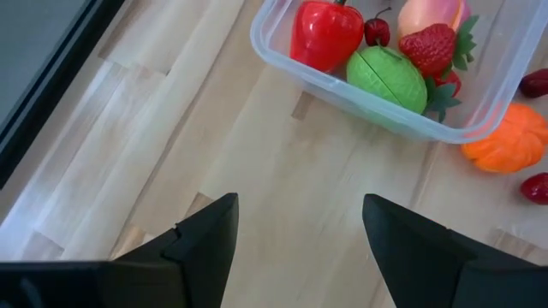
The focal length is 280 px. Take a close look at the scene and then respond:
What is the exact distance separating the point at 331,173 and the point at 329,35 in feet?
0.359

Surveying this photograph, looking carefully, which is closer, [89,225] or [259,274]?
[259,274]

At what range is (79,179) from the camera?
10.53 inches

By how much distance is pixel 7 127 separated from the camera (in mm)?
272

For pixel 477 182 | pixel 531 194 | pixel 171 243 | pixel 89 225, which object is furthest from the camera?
pixel 89 225

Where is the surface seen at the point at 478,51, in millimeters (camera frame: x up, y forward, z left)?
(93, 241, -177)

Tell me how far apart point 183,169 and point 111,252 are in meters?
0.097

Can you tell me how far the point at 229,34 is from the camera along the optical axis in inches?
10.96

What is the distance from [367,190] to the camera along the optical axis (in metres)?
0.229

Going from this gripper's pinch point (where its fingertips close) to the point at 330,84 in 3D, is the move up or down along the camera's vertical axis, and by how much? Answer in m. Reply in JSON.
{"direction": "up", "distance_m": 0.067}

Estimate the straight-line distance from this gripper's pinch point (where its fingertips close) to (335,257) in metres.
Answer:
0.133

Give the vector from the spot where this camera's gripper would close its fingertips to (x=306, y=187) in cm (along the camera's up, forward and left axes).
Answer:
(-0.7, 12.7, -1.6)

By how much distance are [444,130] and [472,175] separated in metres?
0.085

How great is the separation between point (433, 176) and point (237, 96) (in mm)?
185

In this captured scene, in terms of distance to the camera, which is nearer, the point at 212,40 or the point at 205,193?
the point at 205,193

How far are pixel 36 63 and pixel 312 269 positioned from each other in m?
0.346

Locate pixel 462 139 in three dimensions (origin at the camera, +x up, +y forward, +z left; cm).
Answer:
(1.0, 16.2, -11.0)

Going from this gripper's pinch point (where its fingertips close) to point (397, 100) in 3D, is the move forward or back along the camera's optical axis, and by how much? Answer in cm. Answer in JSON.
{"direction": "forward", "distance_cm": 8.4}

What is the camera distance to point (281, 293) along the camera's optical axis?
0.722 ft

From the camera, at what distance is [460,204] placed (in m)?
0.217

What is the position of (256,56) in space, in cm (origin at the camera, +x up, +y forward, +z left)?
(9.9, 27.0, 1.9)

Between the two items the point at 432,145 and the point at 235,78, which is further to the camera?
the point at 235,78

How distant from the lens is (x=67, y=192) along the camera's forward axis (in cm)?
26.6

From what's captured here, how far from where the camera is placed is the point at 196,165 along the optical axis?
9.99 inches

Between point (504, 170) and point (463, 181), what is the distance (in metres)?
0.030

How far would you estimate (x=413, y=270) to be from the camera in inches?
2.90

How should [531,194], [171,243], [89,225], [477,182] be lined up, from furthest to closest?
[89,225] → [477,182] → [531,194] → [171,243]
